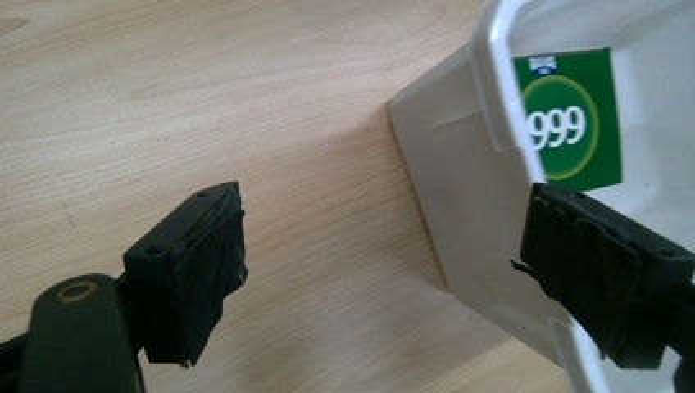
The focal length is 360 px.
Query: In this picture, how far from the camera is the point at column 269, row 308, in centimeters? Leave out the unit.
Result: 23.1
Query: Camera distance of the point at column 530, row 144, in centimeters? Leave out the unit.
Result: 12.5
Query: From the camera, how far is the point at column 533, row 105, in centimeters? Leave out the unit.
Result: 18.1
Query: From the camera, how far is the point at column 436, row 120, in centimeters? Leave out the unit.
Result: 17.9
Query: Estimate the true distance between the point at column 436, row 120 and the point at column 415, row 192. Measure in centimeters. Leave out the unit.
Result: 8.1
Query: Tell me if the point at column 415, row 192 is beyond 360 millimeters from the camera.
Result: nope
